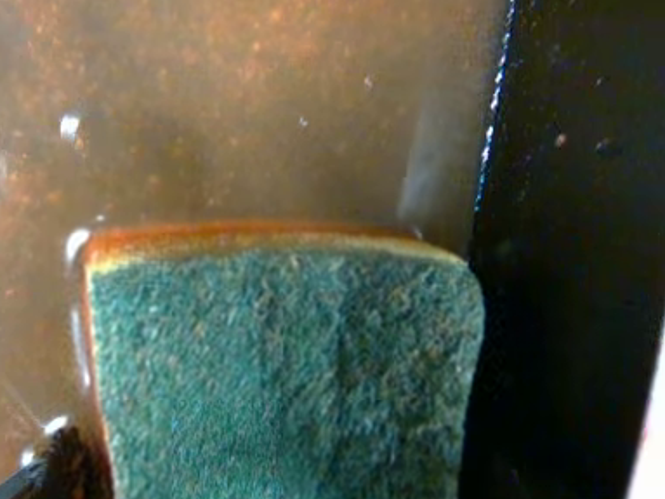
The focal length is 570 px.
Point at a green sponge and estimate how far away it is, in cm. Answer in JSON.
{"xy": [289, 336], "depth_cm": 8.1}
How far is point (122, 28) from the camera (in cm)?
8.7
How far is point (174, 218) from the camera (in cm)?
9.3
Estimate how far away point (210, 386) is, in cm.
8.1
